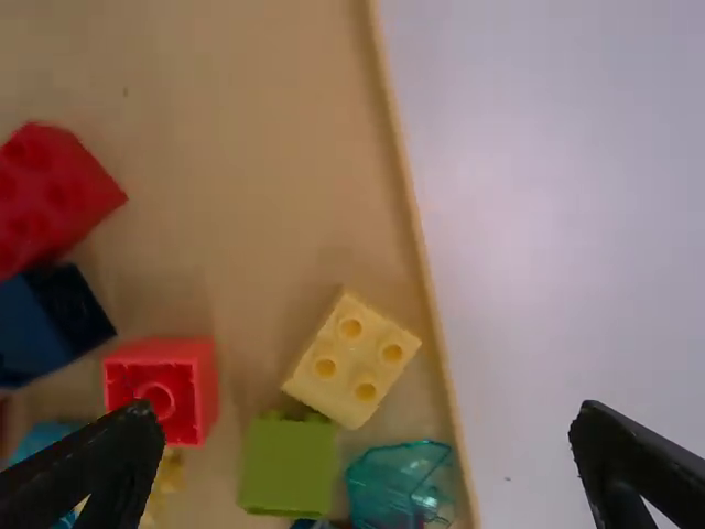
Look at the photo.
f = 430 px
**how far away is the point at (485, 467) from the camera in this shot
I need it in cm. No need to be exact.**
Estimated at 18 centimetres.

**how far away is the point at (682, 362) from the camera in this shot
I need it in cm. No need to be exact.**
Estimated at 17 centimetres.

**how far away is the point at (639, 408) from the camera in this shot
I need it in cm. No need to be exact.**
Estimated at 18 centimetres.

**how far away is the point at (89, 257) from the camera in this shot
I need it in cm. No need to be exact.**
Estimated at 16 centimetres.

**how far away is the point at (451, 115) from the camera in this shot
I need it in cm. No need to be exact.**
Estimated at 16 centimetres.

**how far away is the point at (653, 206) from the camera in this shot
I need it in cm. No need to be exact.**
Estimated at 16 centimetres.

